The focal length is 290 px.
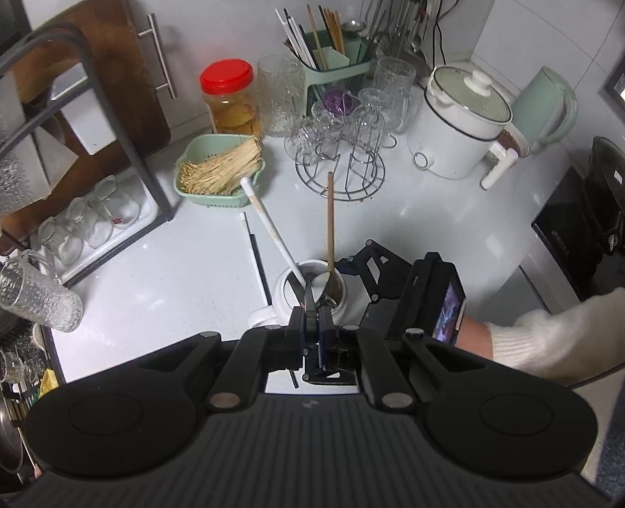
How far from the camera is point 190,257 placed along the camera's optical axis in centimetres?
44.0

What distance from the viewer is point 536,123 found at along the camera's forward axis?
563mm

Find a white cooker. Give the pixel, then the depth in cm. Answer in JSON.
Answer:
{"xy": [457, 125], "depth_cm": 42.9}

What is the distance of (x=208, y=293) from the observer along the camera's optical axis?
0.419 m

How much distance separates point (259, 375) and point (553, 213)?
0.787 metres

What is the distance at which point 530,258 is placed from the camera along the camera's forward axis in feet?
1.627

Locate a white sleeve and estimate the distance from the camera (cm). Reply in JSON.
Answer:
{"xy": [547, 336], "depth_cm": 22.4}

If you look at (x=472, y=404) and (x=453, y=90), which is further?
(x=453, y=90)

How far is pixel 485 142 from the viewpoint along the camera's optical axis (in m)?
0.441

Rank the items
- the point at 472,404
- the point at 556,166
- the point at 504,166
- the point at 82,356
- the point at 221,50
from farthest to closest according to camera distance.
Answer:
1. the point at 556,166
2. the point at 504,166
3. the point at 221,50
4. the point at 82,356
5. the point at 472,404

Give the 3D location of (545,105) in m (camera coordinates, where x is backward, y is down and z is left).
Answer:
(-0.510, -0.366, -0.602)

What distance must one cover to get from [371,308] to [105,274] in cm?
43.2

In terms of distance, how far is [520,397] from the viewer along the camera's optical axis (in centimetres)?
5.2

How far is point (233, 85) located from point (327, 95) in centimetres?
15.3

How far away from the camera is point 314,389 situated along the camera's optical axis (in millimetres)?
372

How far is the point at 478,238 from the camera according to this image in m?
0.501

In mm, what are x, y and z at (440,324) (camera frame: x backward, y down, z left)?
(-203, 59, -97)

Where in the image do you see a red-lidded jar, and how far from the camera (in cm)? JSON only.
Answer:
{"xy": [231, 98], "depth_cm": 42.4}

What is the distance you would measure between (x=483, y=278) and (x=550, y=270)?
213 mm

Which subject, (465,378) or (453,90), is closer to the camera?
(465,378)
